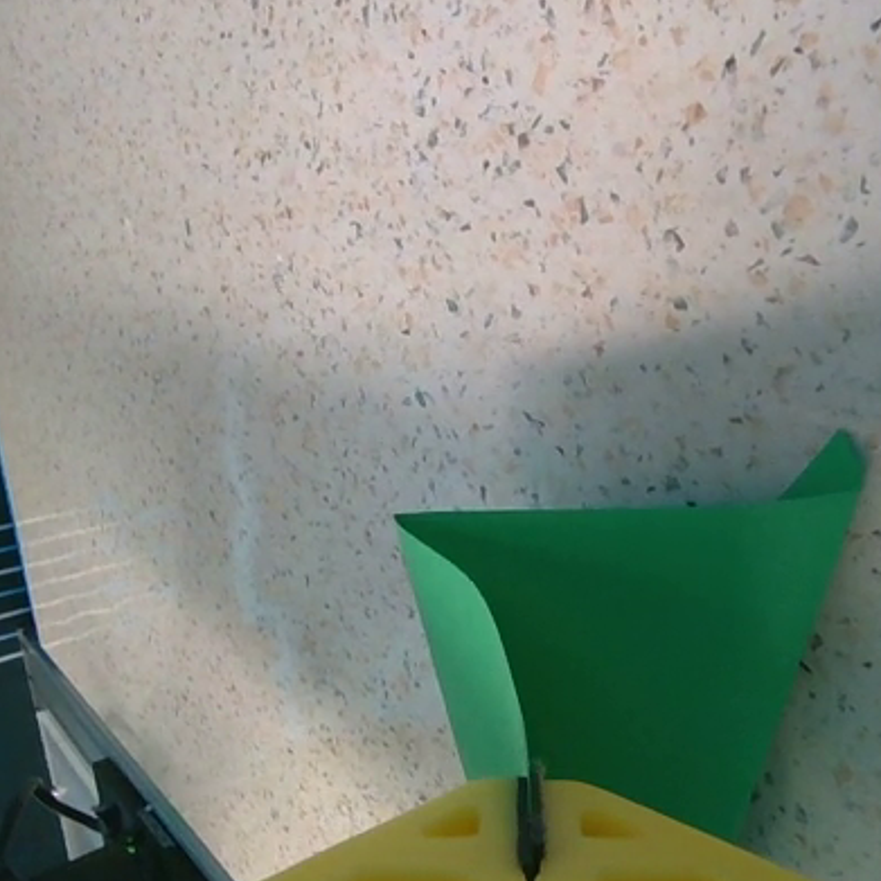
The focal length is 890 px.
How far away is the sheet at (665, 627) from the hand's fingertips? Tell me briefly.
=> Approximately 4.4 cm.
